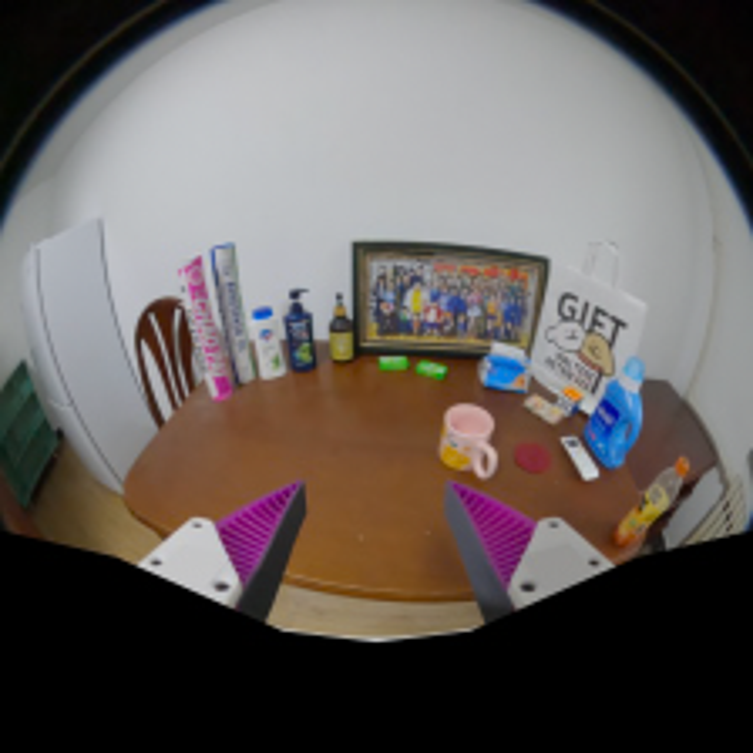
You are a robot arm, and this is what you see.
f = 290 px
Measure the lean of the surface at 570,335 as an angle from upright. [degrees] 4°
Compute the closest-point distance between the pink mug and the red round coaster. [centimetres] 5.9 centimetres
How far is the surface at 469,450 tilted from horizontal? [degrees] 89°
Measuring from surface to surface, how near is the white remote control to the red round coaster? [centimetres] 4.6 centimetres
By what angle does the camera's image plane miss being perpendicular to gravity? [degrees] 58°
